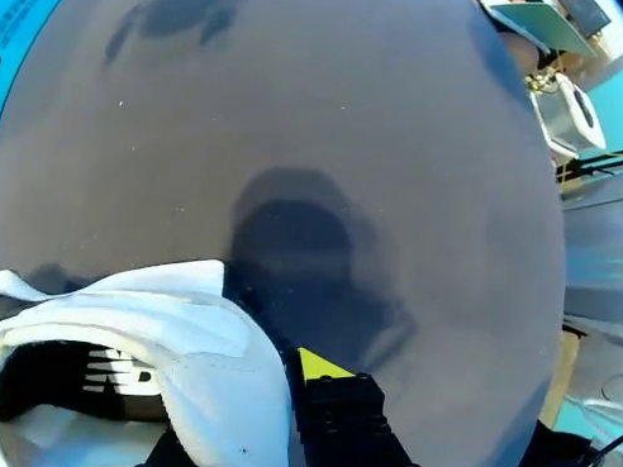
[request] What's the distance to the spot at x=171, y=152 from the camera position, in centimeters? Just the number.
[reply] 15.2
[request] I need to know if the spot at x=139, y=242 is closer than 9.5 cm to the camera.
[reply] no
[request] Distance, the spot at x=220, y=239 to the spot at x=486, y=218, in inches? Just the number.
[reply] 7.4
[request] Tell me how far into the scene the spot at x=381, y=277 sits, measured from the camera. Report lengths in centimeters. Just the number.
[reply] 15.9
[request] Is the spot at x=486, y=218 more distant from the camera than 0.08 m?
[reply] yes
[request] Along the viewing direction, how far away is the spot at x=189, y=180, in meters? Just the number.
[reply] 0.152
